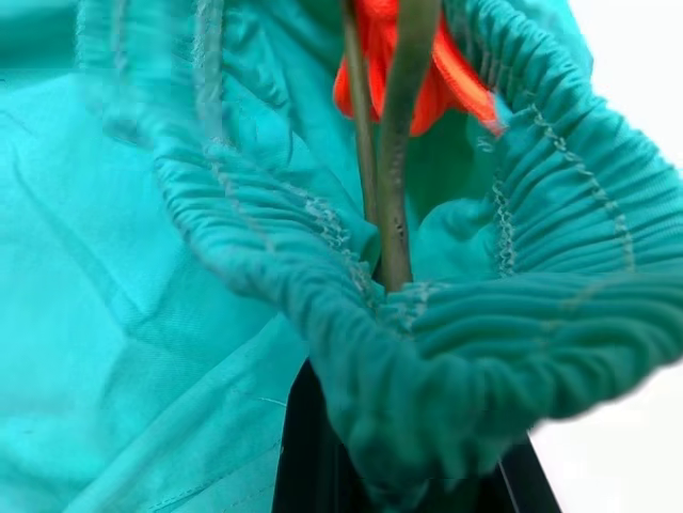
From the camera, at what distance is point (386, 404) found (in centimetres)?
6.1

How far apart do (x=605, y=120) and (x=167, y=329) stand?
11.7 centimetres

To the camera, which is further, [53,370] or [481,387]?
[53,370]

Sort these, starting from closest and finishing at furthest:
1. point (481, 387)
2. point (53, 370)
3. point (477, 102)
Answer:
point (481, 387) < point (477, 102) < point (53, 370)

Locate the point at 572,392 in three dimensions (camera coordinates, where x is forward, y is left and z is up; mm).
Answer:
(63, -35, -21)

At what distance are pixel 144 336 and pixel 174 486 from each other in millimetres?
41

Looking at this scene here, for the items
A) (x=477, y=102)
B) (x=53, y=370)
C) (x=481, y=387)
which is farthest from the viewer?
(x=53, y=370)

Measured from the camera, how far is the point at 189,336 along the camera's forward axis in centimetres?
12.1

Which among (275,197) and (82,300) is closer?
(275,197)

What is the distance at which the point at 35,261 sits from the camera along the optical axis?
132 millimetres

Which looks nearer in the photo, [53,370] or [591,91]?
[591,91]

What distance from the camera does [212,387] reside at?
0.114m

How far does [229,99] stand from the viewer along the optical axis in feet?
0.358

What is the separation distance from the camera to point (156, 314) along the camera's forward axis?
123mm

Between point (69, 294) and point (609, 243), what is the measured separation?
0.143 metres

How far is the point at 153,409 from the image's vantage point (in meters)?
0.115

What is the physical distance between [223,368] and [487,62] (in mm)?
97

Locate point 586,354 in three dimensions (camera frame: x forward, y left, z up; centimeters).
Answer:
(6.6, -3.9, -1.6)

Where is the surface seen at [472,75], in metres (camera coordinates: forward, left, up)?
(0.085, -0.027, 0.036)

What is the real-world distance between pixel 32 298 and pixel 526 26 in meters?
0.150

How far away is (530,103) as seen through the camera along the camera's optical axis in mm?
81

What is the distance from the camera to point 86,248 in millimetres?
132
